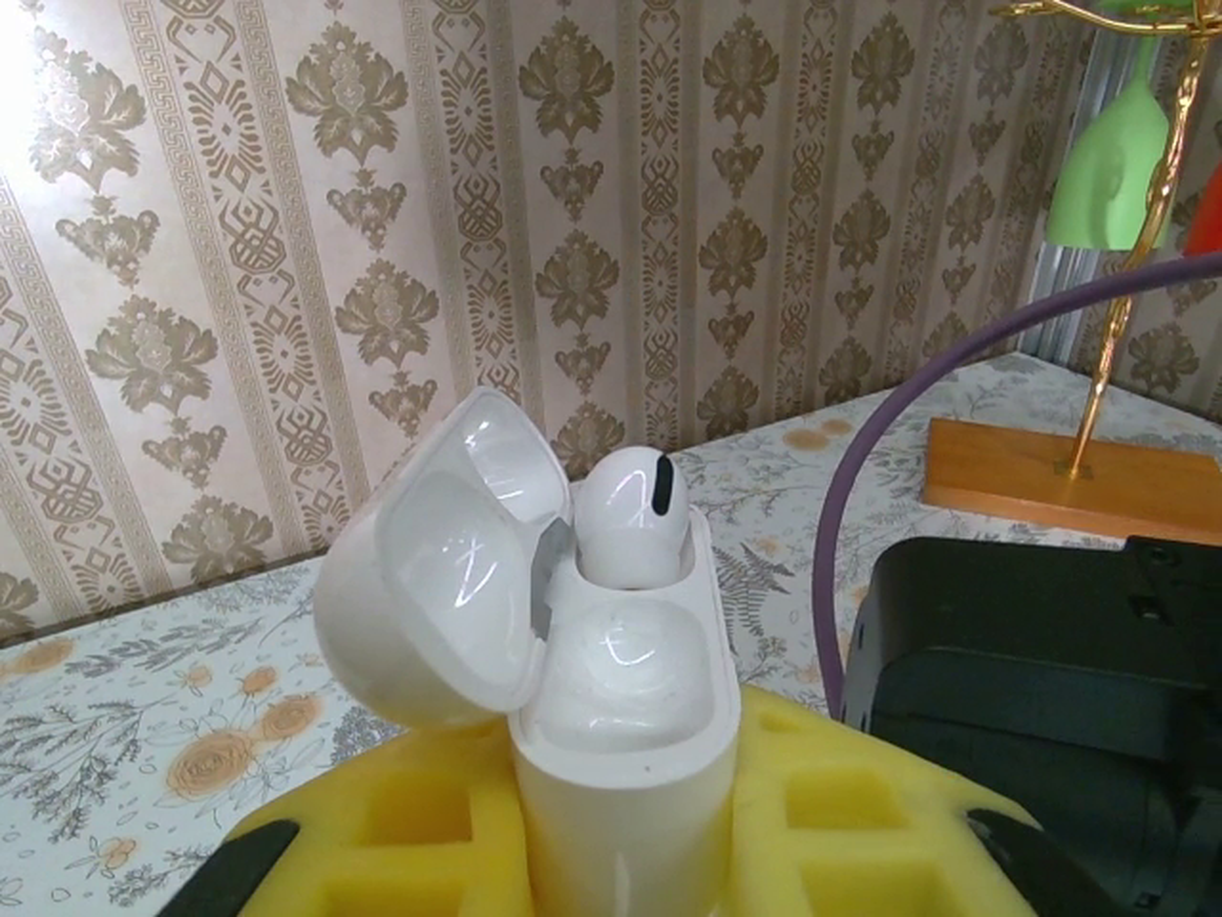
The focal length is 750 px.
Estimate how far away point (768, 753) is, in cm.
7.0
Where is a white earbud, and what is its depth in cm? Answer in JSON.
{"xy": [631, 514], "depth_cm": 9.1}
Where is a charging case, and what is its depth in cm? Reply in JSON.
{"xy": [461, 616], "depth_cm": 6.3}
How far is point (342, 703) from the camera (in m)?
0.41
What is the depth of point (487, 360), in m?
0.55
